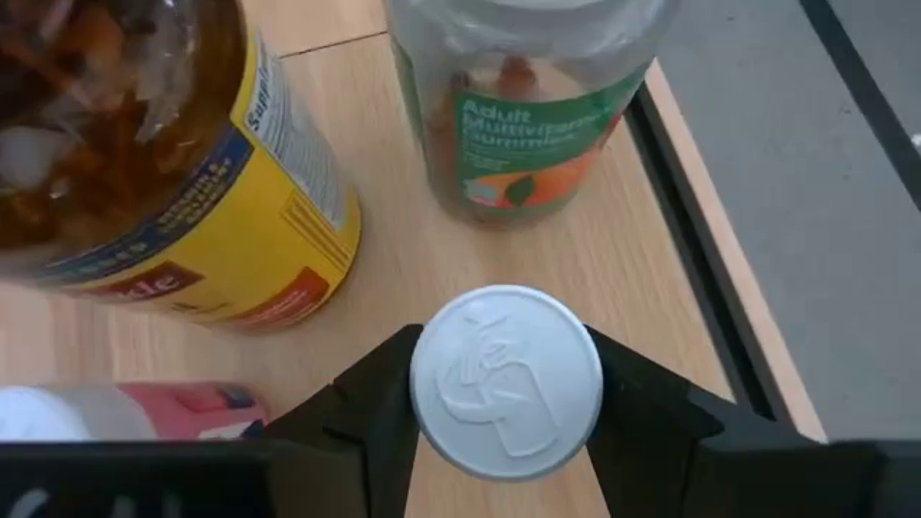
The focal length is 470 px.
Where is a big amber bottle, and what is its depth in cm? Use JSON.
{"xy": [159, 158], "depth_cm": 7.2}
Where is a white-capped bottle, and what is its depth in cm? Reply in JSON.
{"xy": [505, 380], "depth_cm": 8.1}
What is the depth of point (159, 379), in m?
0.162
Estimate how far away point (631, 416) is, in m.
0.076
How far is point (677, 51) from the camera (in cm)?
115.7
